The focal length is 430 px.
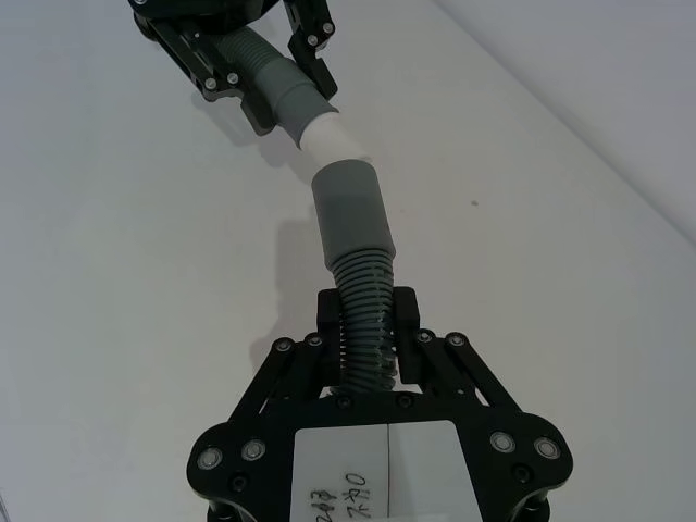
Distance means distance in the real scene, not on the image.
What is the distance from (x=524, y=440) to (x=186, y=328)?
0.16 meters

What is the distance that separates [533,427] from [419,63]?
12.08 inches

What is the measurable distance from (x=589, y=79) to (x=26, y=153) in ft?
1.29

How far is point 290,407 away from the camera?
117mm

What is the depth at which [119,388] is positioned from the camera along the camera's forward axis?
0.19m

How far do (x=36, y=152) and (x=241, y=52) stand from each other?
0.15m

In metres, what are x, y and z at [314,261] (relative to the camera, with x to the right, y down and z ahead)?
(-0.020, 0.000, 0.240)

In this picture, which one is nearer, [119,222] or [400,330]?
[400,330]

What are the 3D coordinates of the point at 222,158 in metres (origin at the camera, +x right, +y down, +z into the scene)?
(-0.078, -0.063, 0.260)

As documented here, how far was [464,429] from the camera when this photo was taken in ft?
0.36

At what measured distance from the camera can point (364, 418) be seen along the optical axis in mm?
112

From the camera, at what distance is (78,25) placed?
0.955 feet

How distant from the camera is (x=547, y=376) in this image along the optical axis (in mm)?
228

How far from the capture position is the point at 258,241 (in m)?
0.24

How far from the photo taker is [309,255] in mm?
241

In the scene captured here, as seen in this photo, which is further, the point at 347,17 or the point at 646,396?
the point at 347,17

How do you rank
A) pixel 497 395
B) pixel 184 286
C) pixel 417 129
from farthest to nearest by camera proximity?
1. pixel 417 129
2. pixel 184 286
3. pixel 497 395

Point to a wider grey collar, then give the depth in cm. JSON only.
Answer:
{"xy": [350, 212], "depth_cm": 16.4}
